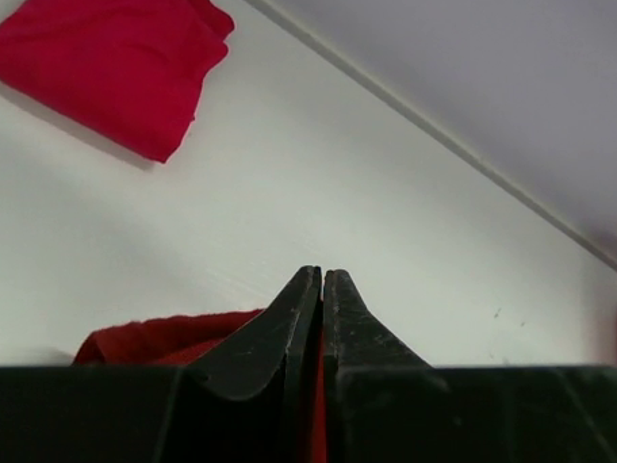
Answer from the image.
the surface at 458,87 depth (from camera)	63.9 cm
depth at the surface at 441,42	59.6 cm
the surface at 206,90 camera depth	49.8 cm
the surface at 378,49 depth	62.7 cm
depth of the surface at 122,83	40.2 cm
